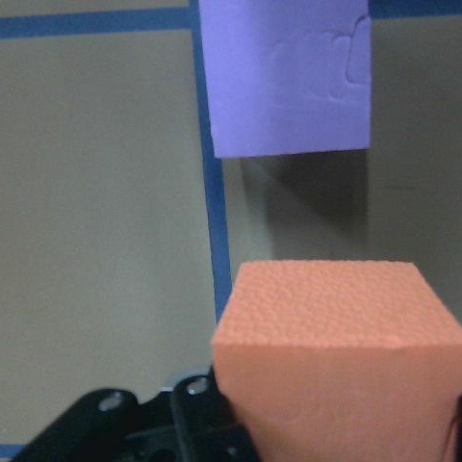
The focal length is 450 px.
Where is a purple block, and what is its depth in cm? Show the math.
Location: (288, 62)
Edge pixels: (207, 78), (370, 78)
Apparent size = 370 − 207 = 163 px
True size ≈ 5.7 cm
Distance from the camera = focal length × true size ÷ apparent size = 450 × 5.7 ÷ 163 = 15.7 cm
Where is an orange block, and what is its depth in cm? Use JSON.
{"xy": [342, 360], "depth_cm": 10.1}
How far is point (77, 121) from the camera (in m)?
0.22
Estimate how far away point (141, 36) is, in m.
0.21
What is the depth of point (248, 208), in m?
0.23
